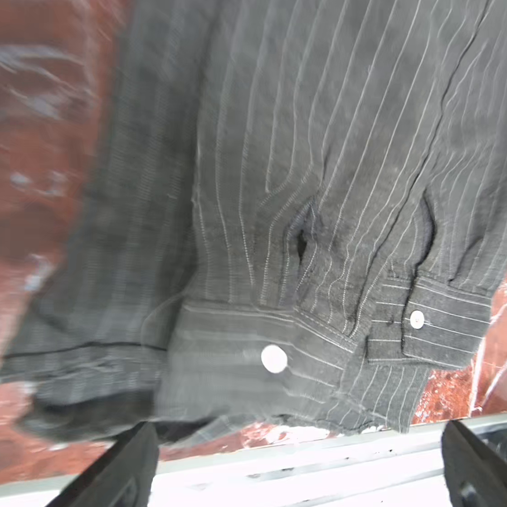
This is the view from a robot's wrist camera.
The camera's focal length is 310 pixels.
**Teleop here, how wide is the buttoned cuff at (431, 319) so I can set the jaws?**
Roughly 5.7 cm.

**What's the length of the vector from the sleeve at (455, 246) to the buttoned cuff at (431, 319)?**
Roughly 5.1 cm.

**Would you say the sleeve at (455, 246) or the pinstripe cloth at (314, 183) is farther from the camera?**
The sleeve.

